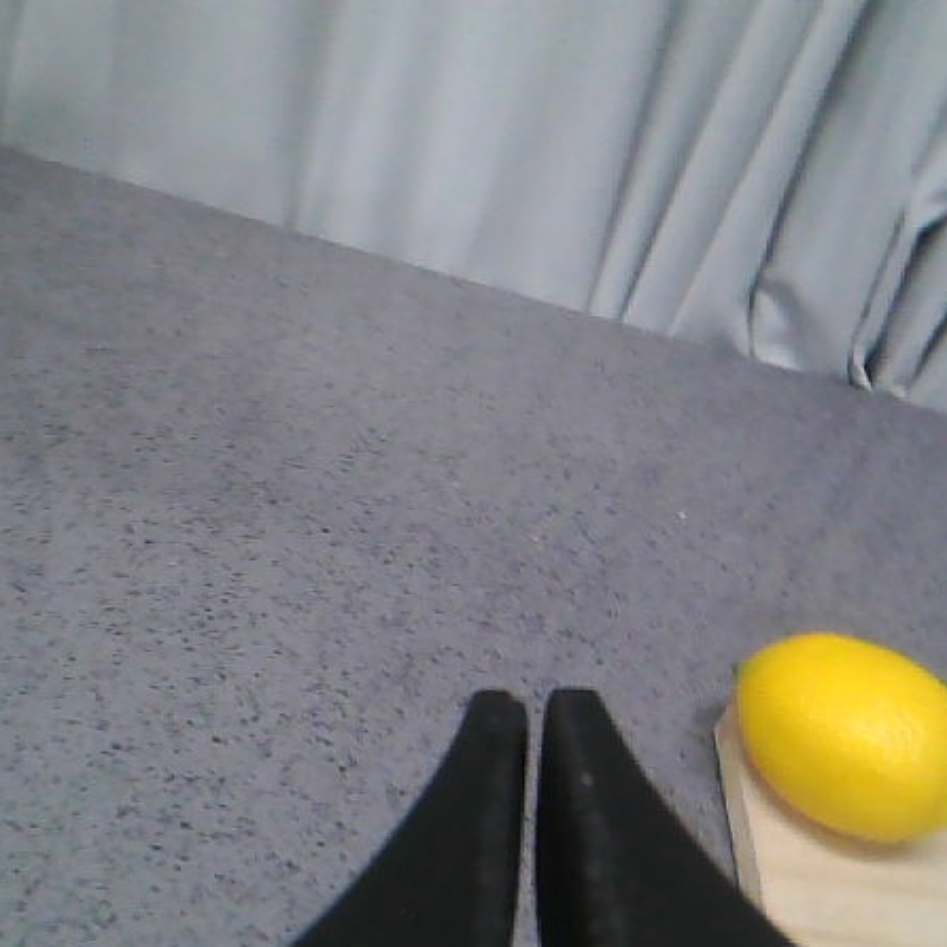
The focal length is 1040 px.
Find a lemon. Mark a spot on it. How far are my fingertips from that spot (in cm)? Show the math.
Where the fingertips would meet: pixel (534, 765), depth ≈ 11.6 cm
Lemon: pixel (856, 733), depth ≈ 35.5 cm
Ahead = object depth - fingertip depth = 35.5 - 11.6 = 23.9 cm
Right of the fingertips ≈ 10.8 cm
Down from the fingertips ≈ 5.7 cm
Total distance = √(ahead² + right² + down²) = √(23.9² + 10.8² + 5.7²) = 26.8 cm
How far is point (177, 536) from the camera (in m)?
0.436
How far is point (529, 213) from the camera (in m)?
0.661
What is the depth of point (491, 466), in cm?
53.7
